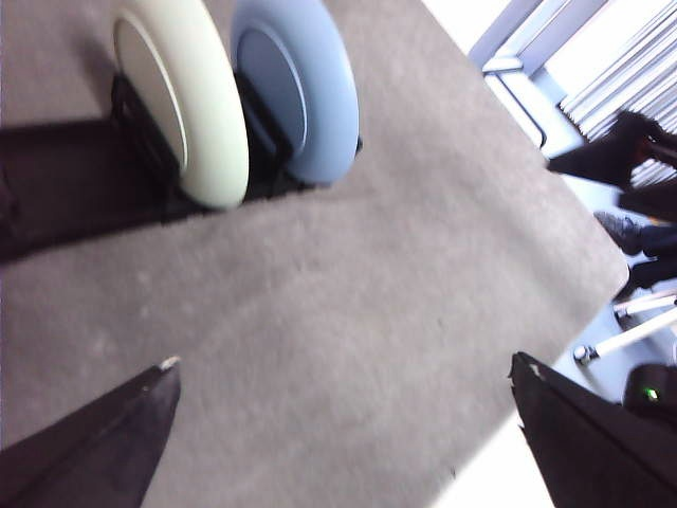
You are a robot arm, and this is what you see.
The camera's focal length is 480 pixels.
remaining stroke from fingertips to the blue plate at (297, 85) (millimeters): 309
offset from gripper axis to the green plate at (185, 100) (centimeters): left: 10.6, up: 5.5
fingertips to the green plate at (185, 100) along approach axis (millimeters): 226
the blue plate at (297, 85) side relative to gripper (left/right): left
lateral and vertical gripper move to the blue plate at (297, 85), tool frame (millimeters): left: 41, up: 63
